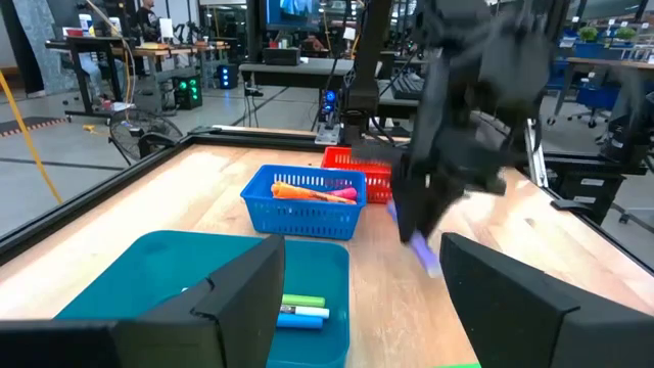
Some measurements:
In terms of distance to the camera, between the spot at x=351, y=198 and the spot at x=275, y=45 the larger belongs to the spot at x=275, y=45.
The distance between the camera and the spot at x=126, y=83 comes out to 12 ft.
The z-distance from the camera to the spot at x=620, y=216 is 7 ft.
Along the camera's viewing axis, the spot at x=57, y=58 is 12 ft out.
